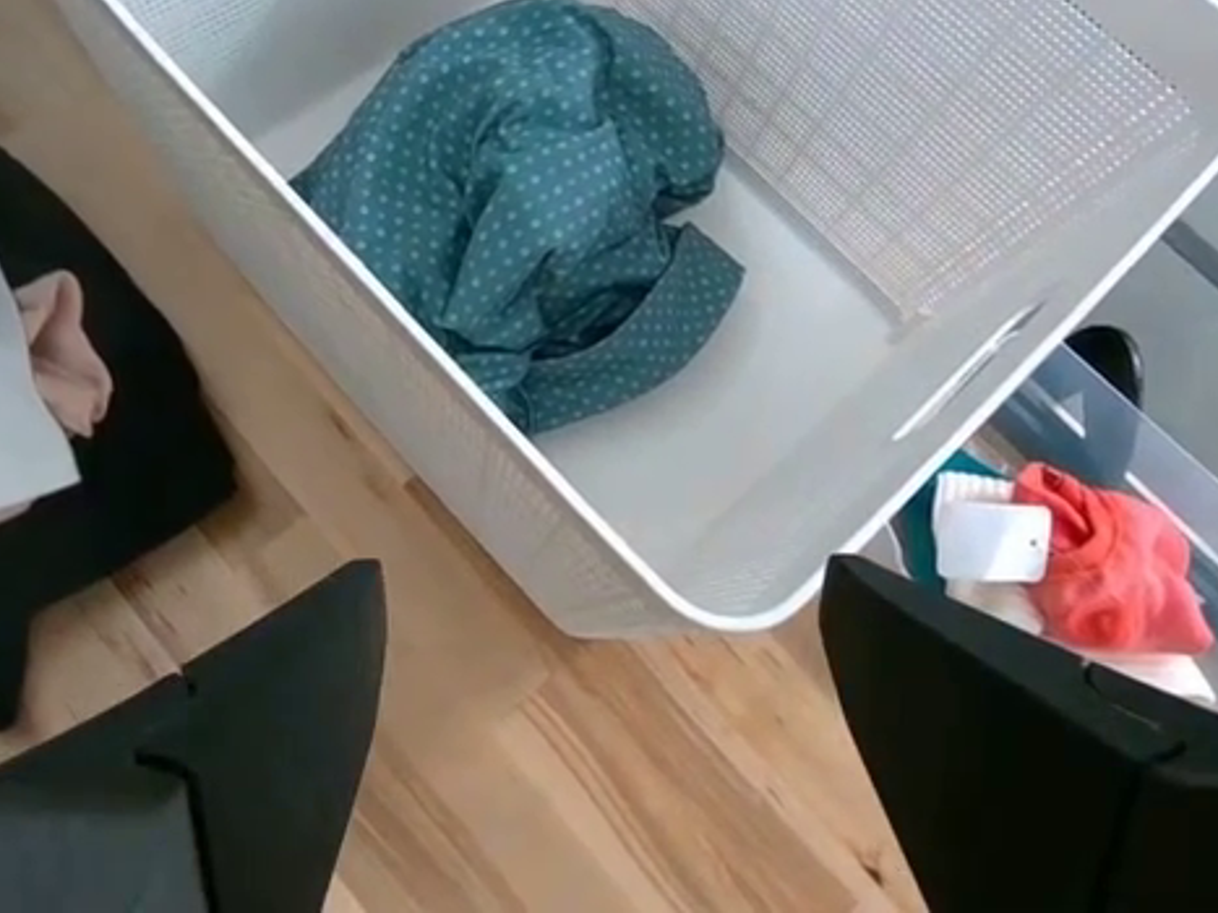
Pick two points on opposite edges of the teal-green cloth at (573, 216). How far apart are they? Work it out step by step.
Physical size ≈ 19.3 cm
Edge pixels: (415, 45), (697, 349)
Size in pixels = √((697 − 415)² + (349 − 45)²) = 415 px
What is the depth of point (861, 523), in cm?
21.6
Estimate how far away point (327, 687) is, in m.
0.081
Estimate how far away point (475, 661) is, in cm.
40.3
